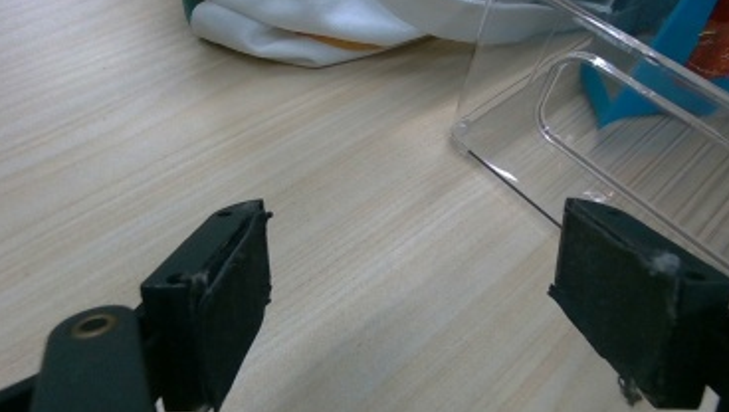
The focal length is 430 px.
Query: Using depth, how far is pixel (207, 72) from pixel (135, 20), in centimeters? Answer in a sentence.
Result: The direct distance between pixel (207, 72) and pixel (135, 20) works out to 6.0 centimeters.
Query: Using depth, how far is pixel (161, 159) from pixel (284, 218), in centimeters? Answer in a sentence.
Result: The direct distance between pixel (161, 159) and pixel (284, 218) works out to 6.0 centimeters.
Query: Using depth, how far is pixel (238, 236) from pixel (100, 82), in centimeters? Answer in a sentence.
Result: The direct distance between pixel (238, 236) and pixel (100, 82) works out to 16.8 centimeters.
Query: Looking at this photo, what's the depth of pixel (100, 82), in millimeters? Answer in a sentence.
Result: The estimated depth of pixel (100, 82) from the camera is 203 millimeters.
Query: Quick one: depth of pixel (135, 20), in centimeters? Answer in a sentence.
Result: Along the camera's viewing axis, pixel (135, 20) is 23.0 centimeters out.
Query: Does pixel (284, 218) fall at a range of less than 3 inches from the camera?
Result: no
